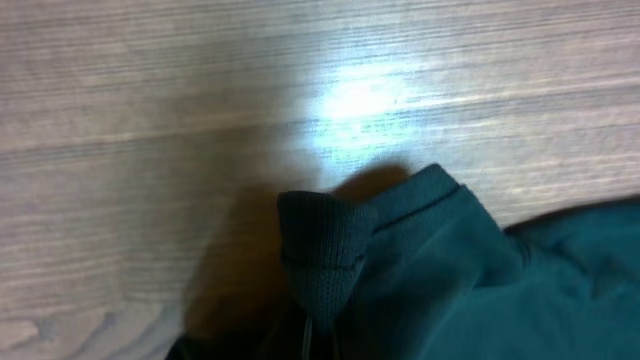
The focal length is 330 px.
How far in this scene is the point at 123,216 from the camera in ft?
0.546

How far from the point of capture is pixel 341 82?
16.4 centimetres

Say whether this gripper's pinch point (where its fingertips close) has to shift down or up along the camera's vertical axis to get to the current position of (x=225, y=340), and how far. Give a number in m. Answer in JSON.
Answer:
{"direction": "down", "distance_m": 0.055}

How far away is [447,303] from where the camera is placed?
0.178m

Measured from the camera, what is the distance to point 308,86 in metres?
0.163

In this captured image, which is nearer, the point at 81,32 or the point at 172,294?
the point at 81,32

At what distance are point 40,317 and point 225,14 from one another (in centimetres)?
18.5

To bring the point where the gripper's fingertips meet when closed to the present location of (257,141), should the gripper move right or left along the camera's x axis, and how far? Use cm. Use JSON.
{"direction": "left", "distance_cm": 3.2}

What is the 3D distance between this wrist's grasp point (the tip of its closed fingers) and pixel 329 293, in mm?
17

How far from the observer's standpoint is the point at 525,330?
193 millimetres

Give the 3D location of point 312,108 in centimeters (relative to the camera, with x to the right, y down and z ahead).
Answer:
(-0.4, -3.7, 16.5)

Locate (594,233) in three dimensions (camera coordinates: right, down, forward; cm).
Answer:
(15.8, 3.0, 18.5)

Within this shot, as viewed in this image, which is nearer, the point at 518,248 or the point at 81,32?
the point at 81,32

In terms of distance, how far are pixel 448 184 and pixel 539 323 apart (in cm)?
10.7

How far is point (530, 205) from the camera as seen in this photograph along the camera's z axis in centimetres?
18.3

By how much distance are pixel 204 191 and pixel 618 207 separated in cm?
23.3

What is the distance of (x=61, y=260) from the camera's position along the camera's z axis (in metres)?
0.167

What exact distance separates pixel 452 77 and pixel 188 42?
0.438 ft

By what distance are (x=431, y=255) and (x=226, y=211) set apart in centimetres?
11.3

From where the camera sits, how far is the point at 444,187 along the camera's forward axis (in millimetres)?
173

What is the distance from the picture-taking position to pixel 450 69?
0.168 meters

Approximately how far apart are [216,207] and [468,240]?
0.137 metres

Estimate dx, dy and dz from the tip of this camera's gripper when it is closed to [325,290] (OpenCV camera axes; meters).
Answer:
(0.002, -0.007, -0.015)

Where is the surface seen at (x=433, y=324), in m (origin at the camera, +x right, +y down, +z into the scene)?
(0.062, 0.079, 0.178)
